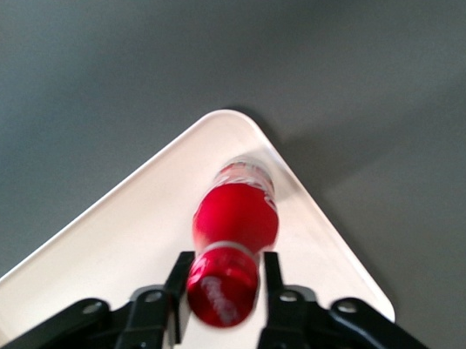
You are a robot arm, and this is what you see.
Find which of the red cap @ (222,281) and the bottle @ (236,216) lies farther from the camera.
The bottle.
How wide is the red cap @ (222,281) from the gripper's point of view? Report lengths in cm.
Around 2.6 cm.
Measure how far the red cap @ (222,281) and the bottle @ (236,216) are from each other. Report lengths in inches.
Around 1.8 in.
